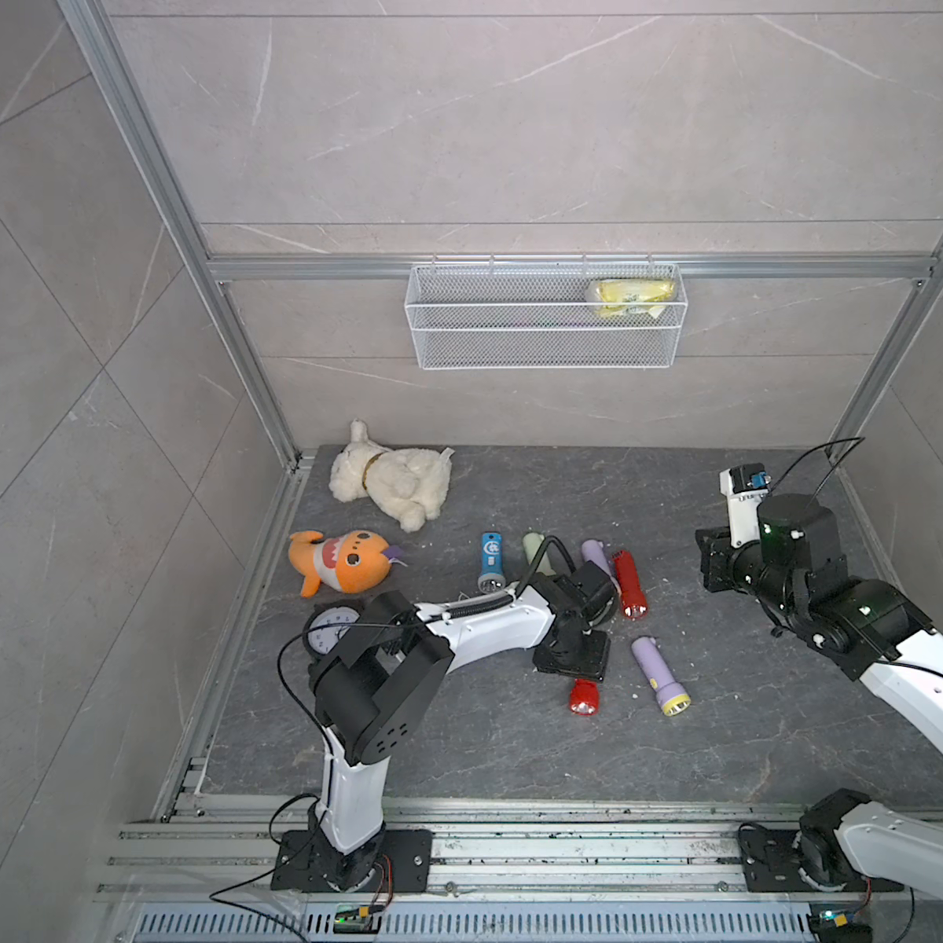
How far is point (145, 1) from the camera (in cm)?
69.4
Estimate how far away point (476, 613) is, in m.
0.577
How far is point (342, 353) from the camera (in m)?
1.070
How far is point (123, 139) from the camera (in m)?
0.777
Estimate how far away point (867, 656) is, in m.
0.486
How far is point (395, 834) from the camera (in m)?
0.766
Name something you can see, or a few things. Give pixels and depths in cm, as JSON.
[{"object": "white plush dog", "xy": [412, 485], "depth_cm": 104.4}, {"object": "yellow item in basket", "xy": [625, 295], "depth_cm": 86.1}, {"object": "white wire basket", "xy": [585, 315], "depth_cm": 91.8}]
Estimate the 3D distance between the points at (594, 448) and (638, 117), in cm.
61.6
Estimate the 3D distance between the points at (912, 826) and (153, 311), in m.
1.152
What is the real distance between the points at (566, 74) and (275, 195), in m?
0.463
